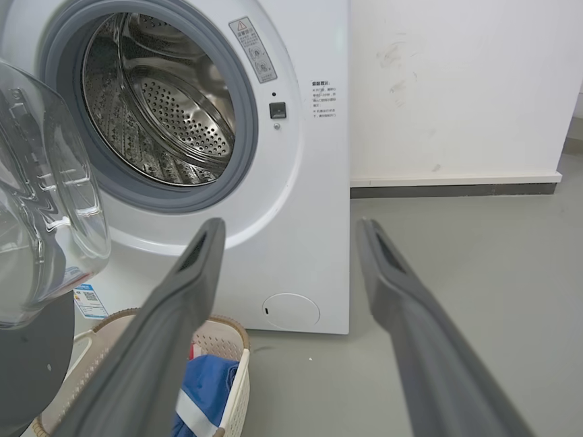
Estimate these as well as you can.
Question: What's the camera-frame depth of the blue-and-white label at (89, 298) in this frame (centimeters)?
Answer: About 71.8 centimetres.

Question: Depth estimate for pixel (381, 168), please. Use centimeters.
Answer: About 110.8 centimetres.

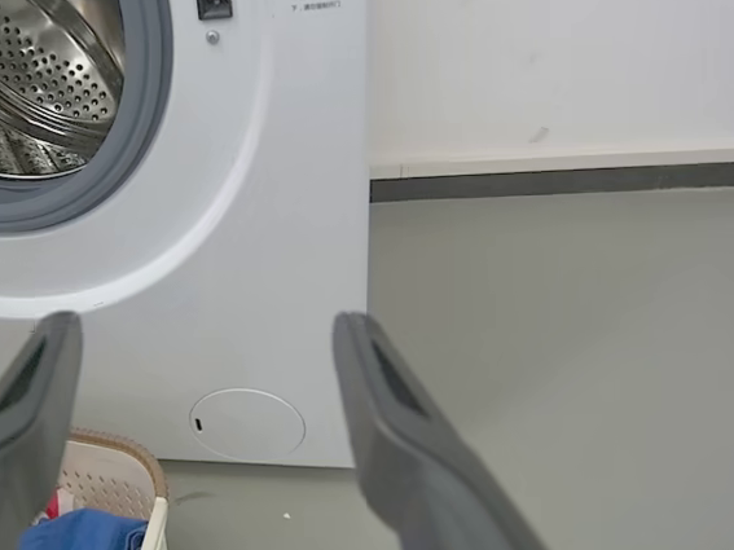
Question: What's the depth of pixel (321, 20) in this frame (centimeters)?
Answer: About 39.7 centimetres.

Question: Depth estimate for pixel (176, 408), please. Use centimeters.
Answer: About 59.7 centimetres.

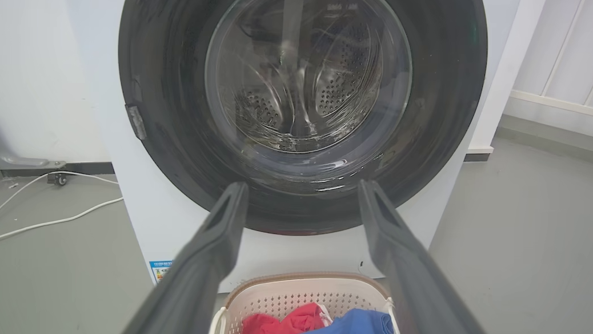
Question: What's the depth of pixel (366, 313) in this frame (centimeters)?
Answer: About 47.9 centimetres.

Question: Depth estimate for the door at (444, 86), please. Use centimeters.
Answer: About 39.0 centimetres.

